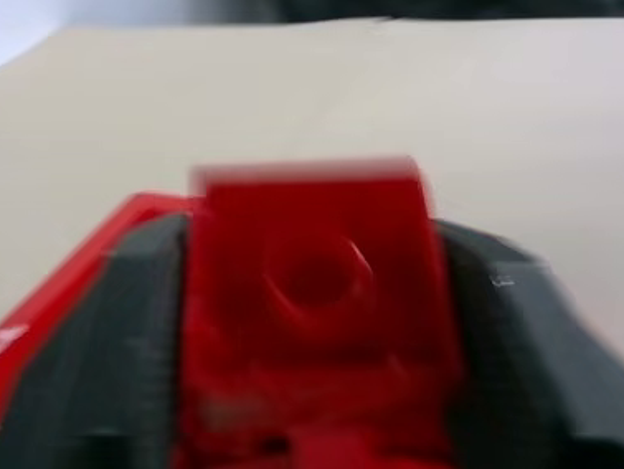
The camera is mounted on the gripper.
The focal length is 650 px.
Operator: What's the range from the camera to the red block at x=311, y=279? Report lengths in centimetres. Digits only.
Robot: 8.2
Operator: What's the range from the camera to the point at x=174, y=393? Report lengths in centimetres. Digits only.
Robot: 7.6
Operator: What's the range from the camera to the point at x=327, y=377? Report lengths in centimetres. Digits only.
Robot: 8.1
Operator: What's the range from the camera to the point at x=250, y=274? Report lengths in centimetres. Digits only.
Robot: 8.1
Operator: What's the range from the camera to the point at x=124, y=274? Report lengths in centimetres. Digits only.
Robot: 7.4
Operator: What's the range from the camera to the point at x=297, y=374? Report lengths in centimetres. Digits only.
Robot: 8.1
